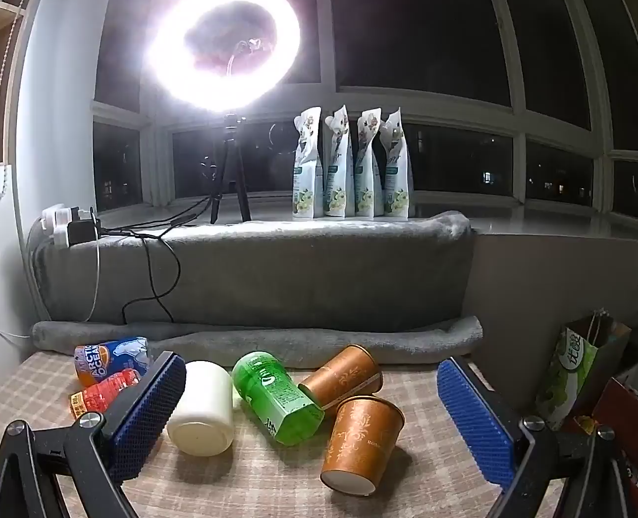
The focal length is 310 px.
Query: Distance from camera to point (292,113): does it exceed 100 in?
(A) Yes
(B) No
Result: B
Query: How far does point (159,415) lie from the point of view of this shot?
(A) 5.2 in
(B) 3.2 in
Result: B
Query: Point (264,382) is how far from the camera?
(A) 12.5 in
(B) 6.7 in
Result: A
